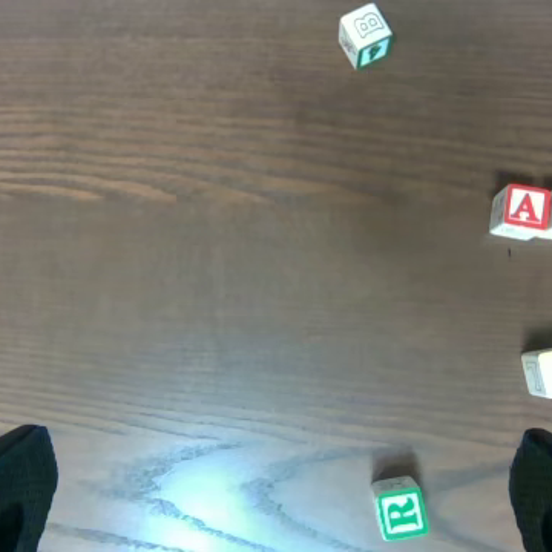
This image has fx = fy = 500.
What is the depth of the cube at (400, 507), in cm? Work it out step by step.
Actual size ≈ 3.0 cm
Edges: (377, 512), (424, 503)
Size in pixels = √((424 − 377)² + (512 − 503)²) = 48 px
Distance from the camera = focal length × actual size ÷ size in pixels = 500 × 3.0 ÷ 48 = 31.2 cm
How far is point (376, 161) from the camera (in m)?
0.388
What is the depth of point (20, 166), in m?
0.406
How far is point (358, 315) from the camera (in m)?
0.371
